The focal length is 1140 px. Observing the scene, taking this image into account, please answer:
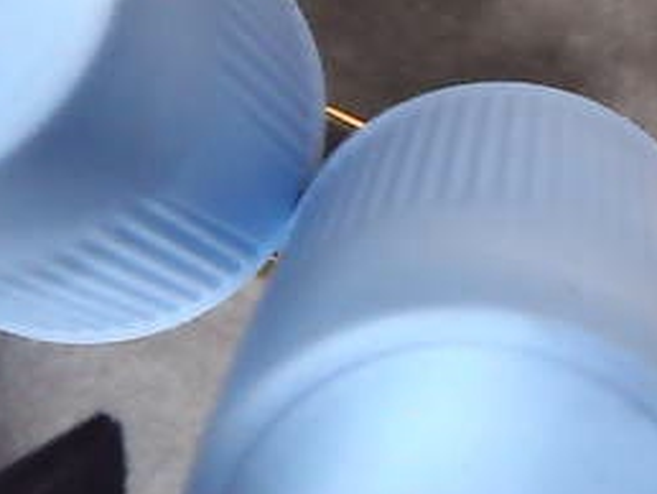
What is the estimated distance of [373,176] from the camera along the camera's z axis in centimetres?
13.0

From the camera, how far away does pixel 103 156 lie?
0.122m

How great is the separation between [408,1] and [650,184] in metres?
0.128

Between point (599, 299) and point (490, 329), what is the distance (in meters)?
0.011

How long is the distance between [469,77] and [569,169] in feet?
0.415

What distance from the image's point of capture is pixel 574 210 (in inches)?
4.54

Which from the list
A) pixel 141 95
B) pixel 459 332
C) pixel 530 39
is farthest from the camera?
pixel 530 39

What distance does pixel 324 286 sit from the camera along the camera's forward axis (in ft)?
0.368

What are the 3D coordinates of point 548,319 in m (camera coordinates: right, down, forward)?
(0.019, 0.006, 0.100)

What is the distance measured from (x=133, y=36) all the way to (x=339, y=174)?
3.4 centimetres

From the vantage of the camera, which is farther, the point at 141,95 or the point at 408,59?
the point at 408,59

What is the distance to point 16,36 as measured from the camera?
0.108m

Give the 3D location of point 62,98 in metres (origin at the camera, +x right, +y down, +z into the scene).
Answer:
(-0.024, -0.014, 0.109)

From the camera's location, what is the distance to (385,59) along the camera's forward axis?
0.809 feet

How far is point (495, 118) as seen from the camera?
132mm

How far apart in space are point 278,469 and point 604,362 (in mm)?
31

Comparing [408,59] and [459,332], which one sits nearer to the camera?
[459,332]

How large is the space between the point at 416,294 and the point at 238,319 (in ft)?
0.506

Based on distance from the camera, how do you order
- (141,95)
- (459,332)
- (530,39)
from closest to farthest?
(459,332), (141,95), (530,39)

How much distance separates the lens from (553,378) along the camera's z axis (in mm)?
100

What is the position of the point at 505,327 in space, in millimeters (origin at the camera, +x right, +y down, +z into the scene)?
(15, 7, 100)

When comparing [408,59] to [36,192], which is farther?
[408,59]

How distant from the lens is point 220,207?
0.162m
